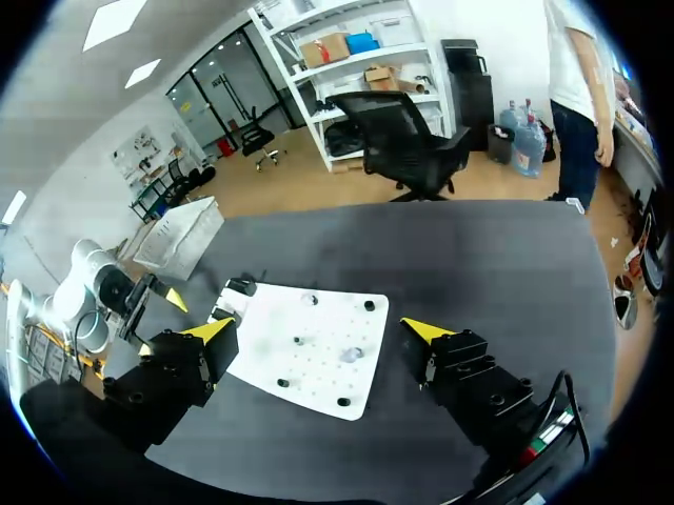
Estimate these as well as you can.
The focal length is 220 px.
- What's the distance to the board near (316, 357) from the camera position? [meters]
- 0.248 metres.
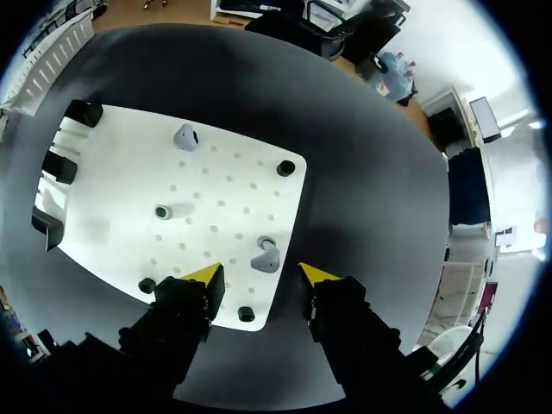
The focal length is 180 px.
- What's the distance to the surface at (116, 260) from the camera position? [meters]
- 0.107 metres.
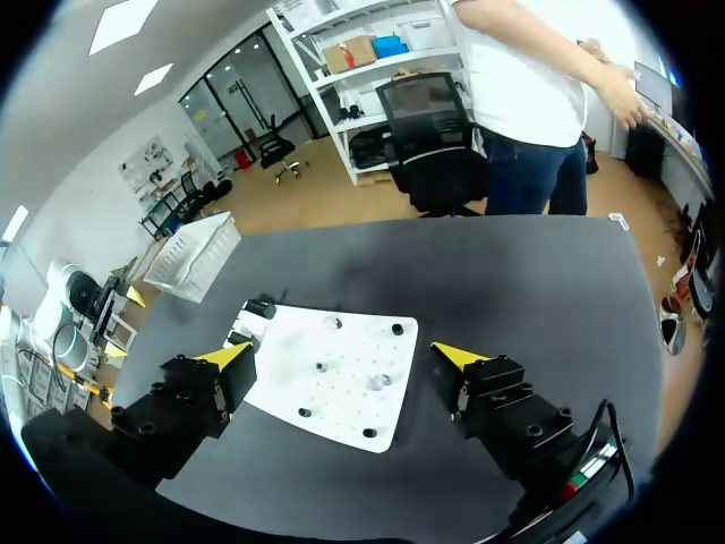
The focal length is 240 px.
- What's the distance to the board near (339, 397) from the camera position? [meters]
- 0.238 metres.
